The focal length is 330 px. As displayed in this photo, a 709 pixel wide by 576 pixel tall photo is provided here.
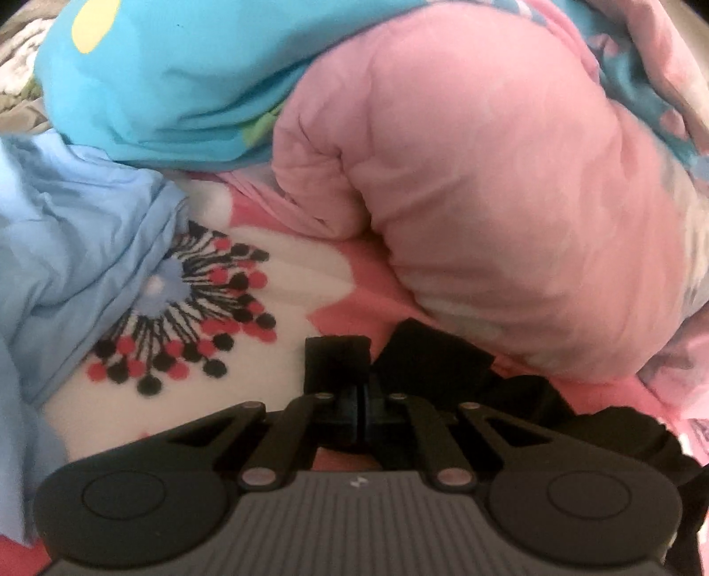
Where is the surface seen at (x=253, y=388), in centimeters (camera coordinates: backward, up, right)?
(-14.5, -3.8, -4.8)

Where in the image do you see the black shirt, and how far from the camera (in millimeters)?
(437, 361), 176 millimeters

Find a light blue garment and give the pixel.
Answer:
(75,248)

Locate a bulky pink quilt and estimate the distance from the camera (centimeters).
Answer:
[510,200], 14.6 centimeters

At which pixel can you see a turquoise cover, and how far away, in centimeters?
(177, 89), 13.5 centimeters

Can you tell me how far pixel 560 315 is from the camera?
0.17m

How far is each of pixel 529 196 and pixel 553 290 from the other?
57 mm

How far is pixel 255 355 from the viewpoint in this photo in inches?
6.18

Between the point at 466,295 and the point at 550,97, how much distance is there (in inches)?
4.95

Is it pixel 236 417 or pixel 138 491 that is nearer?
pixel 138 491

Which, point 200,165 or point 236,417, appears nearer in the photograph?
point 236,417

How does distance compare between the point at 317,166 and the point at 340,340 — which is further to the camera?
the point at 317,166

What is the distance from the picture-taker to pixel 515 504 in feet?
0.15

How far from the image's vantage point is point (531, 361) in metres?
0.20

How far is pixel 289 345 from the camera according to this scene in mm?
168

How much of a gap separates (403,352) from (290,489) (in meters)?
0.13

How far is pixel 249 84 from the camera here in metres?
0.14

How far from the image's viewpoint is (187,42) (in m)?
0.12

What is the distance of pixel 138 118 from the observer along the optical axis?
0.14 meters

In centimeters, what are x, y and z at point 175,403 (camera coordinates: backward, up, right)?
(-12.3, -4.2, -7.7)

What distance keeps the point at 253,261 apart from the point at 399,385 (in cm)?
10.8
